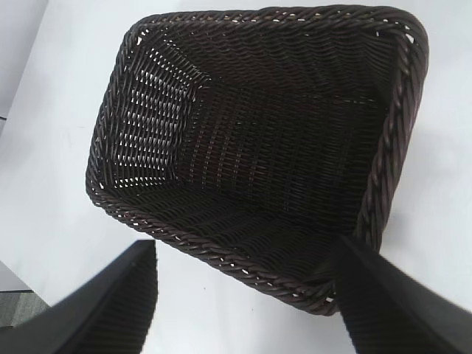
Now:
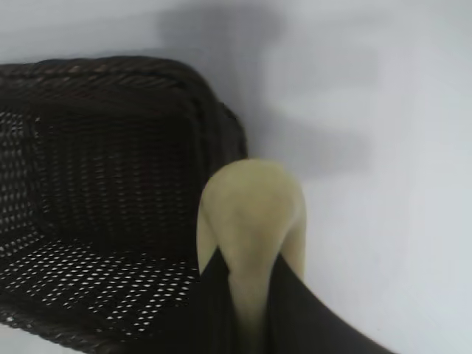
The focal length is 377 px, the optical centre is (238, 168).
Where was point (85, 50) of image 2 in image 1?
hidden
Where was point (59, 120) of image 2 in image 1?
[220, 91]
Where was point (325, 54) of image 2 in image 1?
out of view
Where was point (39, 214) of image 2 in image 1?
[172, 164]
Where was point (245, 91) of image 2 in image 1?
hidden
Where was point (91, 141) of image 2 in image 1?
[243, 112]
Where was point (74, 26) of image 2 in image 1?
hidden
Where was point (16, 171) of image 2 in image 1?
[170, 122]
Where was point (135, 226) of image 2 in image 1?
[259, 192]
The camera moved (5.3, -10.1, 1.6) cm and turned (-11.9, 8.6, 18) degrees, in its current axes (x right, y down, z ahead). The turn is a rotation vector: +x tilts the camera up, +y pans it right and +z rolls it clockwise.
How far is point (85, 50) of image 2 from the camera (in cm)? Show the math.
In image 1: hidden, so can't triangulate
Estimated depth ~ 34.9 cm
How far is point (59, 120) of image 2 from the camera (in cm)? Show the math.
In image 1: (220, 91)
Lens distortion: small
With the camera's turn undone = (220, 91) rotated by (11.9, -8.6, -18) degrees = (122, 23)
Disparity in y = 23 - 120 = -97 px
Pixels from centre = 23 - 168 = -145 px
Depth = (focal length * move down - pixels from centre * move ahead) / disparity = (377 * (-10.1) - (-145) * 1.6) / (-97) = (-3807.7 - (-232)) / (-97) = -3575.7 / (-97) = 36.9 cm
